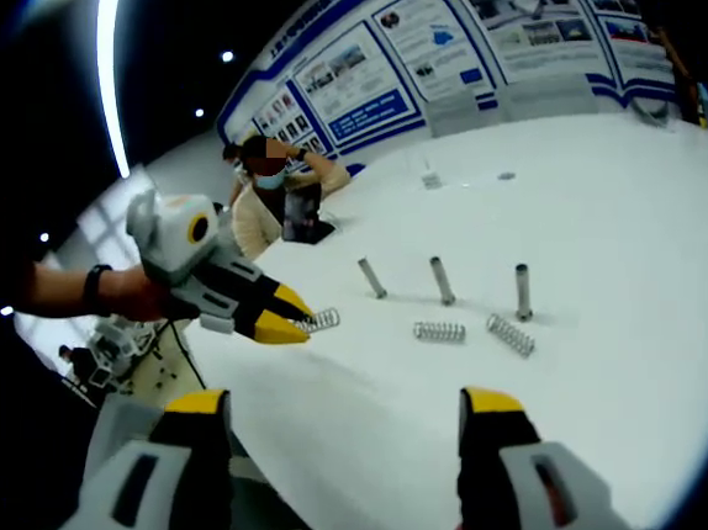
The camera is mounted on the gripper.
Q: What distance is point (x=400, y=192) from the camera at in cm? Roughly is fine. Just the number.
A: 62
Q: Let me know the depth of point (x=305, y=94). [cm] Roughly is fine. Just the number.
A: 245
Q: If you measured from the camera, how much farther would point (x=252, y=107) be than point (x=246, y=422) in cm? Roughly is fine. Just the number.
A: 278
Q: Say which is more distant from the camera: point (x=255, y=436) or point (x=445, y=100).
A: point (x=445, y=100)
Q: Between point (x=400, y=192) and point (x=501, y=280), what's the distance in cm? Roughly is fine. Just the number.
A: 42
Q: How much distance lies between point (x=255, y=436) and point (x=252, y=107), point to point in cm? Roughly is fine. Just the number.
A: 396
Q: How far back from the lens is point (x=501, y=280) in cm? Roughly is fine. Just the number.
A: 25
